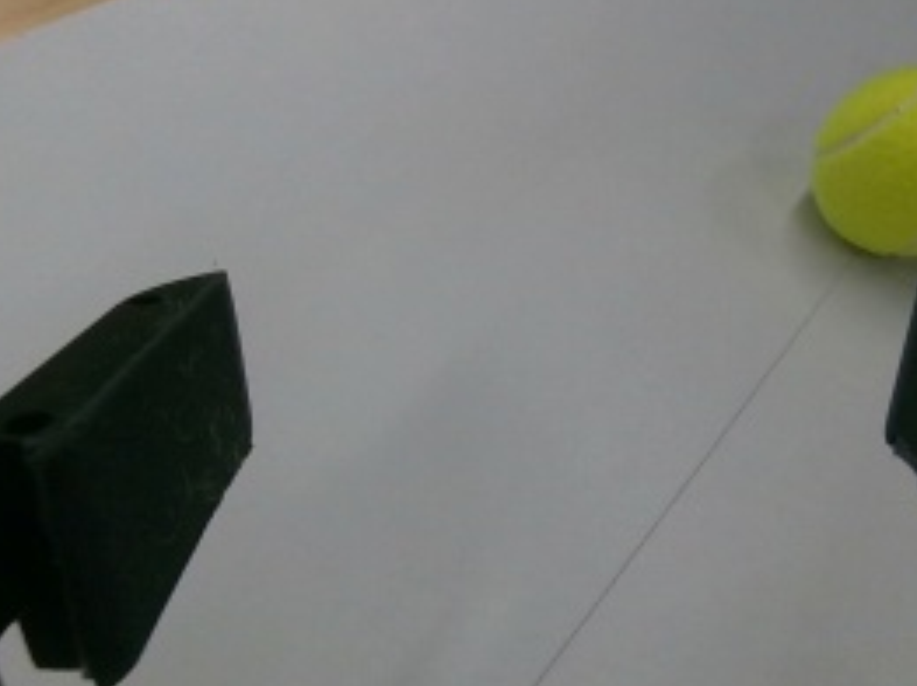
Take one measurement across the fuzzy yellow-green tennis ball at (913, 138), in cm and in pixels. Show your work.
Real size ≈ 6.3 cm
Edges: (913, 68), (913, 253)
Size in the image = 253 - 68 = 185 px
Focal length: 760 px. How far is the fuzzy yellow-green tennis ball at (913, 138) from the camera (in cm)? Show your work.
Distance from the camera = focal length * real size / size in the image = 760 * 6.3 / 185 = 25.9 cm
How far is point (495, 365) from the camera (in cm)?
23.8
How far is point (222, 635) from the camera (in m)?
0.181
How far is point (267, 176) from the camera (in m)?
0.268
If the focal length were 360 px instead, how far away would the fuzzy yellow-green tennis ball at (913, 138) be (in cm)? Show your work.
Distance from the camera = focal length * real size / size in the image = 360 * 6.3 / 185 = 12.3 cm
